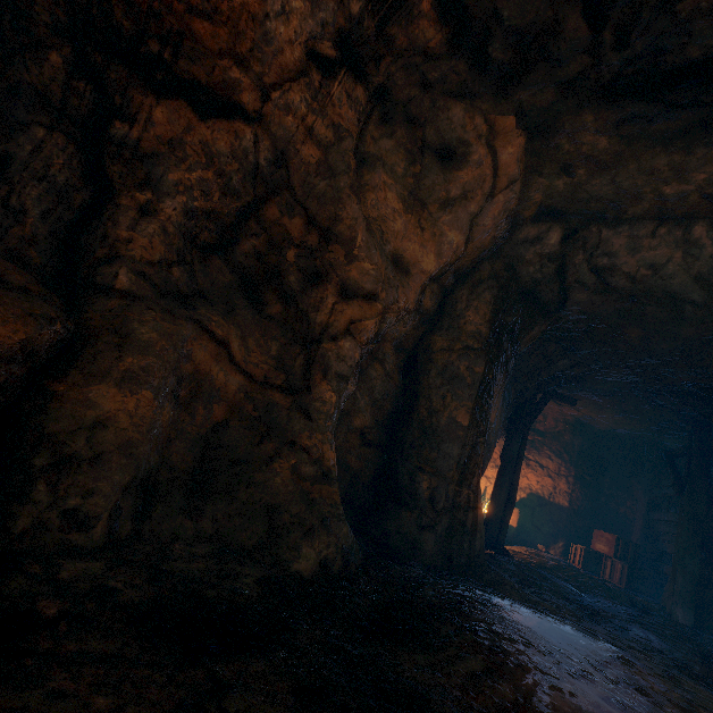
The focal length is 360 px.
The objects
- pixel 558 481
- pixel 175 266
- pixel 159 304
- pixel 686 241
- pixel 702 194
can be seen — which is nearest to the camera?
pixel 159 304

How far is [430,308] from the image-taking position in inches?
227

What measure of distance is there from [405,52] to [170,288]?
10.1 feet

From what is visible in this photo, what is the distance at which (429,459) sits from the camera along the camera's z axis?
5.09 meters

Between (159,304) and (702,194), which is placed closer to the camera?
(159,304)

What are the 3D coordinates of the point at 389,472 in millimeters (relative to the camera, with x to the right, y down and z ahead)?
(488, 1690, 5262)

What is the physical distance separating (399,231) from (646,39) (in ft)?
8.53

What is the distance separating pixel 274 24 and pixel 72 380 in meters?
2.83

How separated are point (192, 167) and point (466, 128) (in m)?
2.88

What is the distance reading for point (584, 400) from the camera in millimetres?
10197

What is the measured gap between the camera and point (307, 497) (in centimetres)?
312

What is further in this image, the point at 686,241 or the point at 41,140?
the point at 686,241

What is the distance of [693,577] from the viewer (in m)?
7.99

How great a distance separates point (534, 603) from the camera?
455 centimetres

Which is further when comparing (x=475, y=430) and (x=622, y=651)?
(x=475, y=430)

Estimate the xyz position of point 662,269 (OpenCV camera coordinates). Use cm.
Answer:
(421, -119, 502)

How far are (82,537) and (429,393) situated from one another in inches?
171

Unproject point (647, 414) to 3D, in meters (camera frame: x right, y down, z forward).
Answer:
(7.67, 1.55, 9.61)

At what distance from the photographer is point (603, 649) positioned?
3.21 meters

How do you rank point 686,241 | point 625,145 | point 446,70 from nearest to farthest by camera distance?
point 446,70 < point 625,145 < point 686,241

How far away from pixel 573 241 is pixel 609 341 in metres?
2.63

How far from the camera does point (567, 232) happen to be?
17.7ft

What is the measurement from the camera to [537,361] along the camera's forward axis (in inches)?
318
